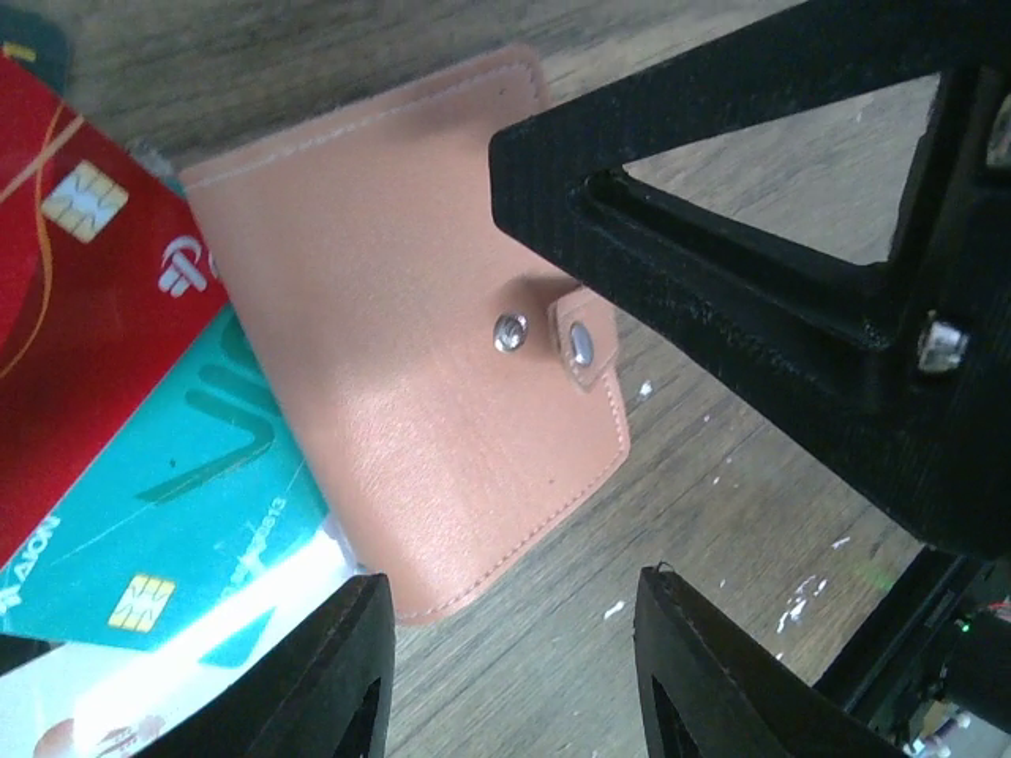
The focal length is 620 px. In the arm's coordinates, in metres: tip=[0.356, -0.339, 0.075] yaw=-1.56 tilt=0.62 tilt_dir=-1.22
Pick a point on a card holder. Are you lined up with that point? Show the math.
Card holder: pixel (454, 441)
Going straight down, the gripper lands at: (401, 511)
Error right in the image ≈ 0.012 m
Error up in the image ≈ 0.013 m
Image right, in the arm's axes = (cos(yaw), sin(yaw)) = (cos(-1.56), sin(-1.56)) = (0.011, -1.000)
Image up, in the arm's axes = (-sin(yaw), cos(yaw)) = (1.000, 0.011)
Move = error right × image right + error up × image up = 0.012 × (0.011, -1.000) + 0.013 × (1.000, 0.011) = (0.013, -0.012) m
New position = tip + move = (0.356, -0.339) + (0.013, -0.012) = (0.369, -0.351) m
Distance to move = √(0.013² + (-0.012)²) = 0.018 m
Lined up (within 0.02 m)? 0.018 < 0.02, so yes
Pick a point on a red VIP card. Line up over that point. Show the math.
Red VIP card: pixel (111, 288)
Going straight down, the gripper lands at: (401, 511)
Error right in the image ≈ -0.044 m
Error up in the image ≈ 0.048 m
Image right, in the arm's axes = (cos(yaw), sin(yaw)) = (cos(-1.56), sin(-1.56)) = (0.011, -1.000)
Image up, in the arm's axes = (-sin(yaw), cos(yaw)) = (1.000, 0.011)
Move = error right × image right + error up × image up = -0.044 × (0.011, -1.000) + 0.048 × (1.000, 0.011) = (0.048, 0.045) m
New position = tip + move = (0.356, -0.339) + (0.048, 0.045) = (0.404, -0.294) m
Distance to move = √(0.048² + 0.045²) = 0.066 m
Lined up already (within 0.02 m)? 0.066 ≥ 0.02, so no
